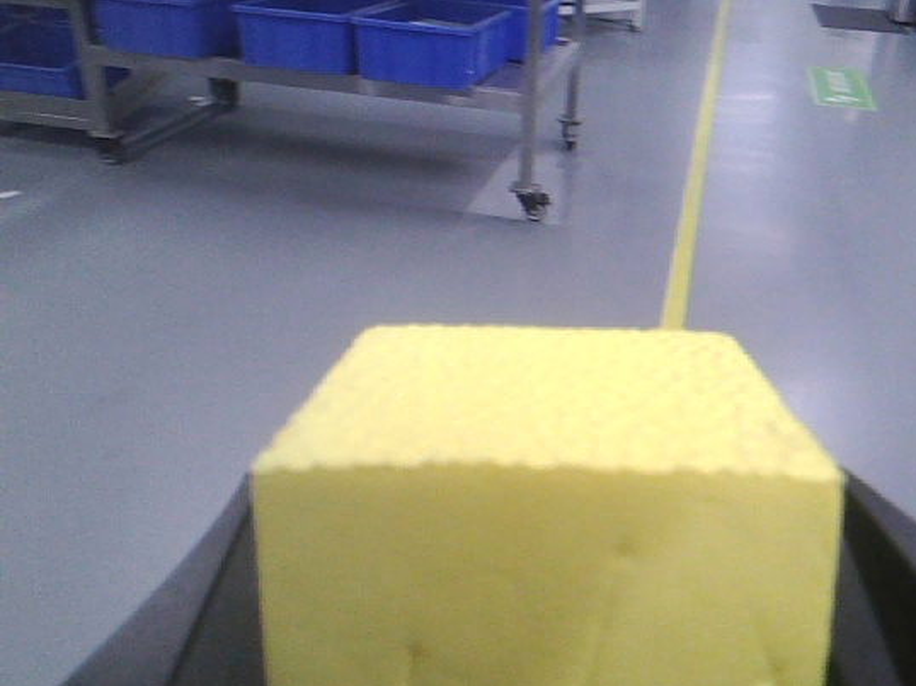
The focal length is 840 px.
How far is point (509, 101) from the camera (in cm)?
237.2
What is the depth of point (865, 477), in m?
1.599
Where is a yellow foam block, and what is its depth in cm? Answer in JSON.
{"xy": [549, 564], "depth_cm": 7.5}
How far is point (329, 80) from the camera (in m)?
2.407
